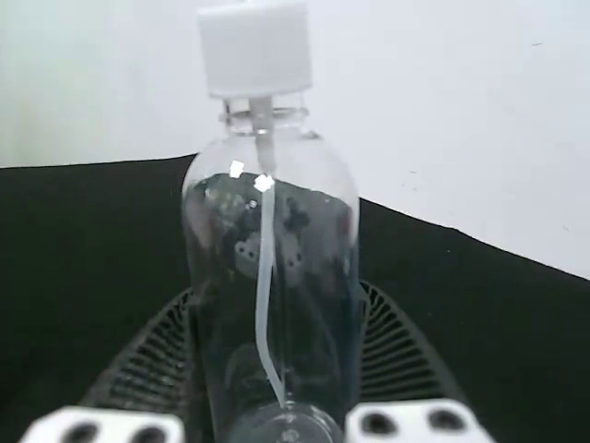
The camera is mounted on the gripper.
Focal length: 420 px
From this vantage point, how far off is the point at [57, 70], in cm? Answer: Depth: 74.5cm.
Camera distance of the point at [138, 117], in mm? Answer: I'd say 609mm.
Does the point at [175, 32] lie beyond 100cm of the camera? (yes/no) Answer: no
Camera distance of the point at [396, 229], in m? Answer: The camera is 0.313m from the point at [396, 229].
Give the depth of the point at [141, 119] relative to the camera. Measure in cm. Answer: It's about 60.7cm away.
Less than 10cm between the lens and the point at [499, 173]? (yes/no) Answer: no
